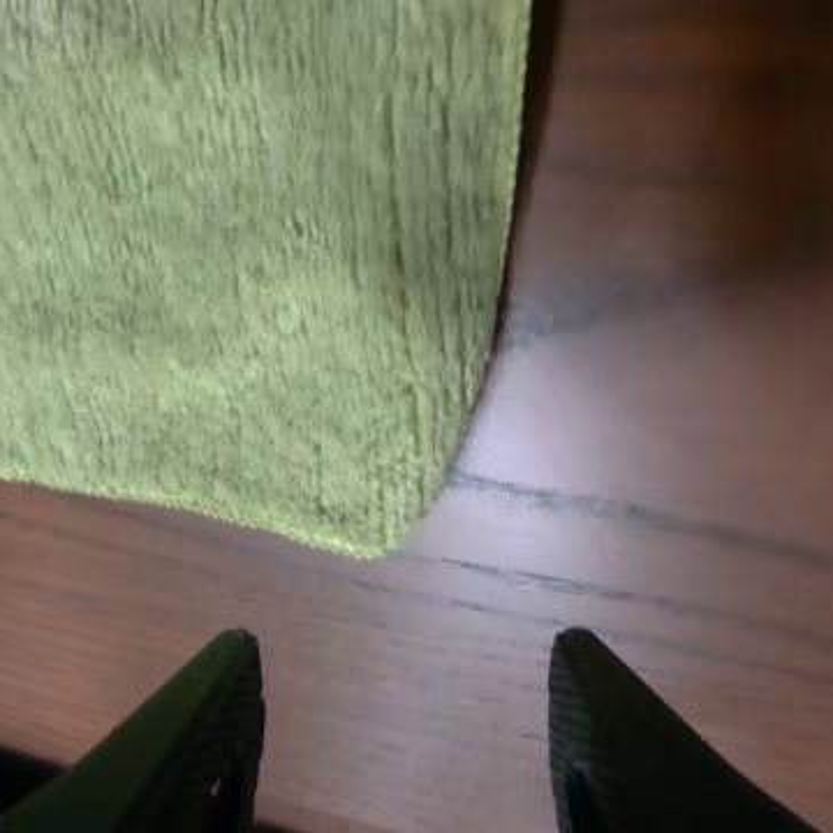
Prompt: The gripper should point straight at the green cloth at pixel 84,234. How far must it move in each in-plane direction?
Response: 68 mm left, 39 mm up.

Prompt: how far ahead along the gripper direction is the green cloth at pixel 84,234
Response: 90 mm.

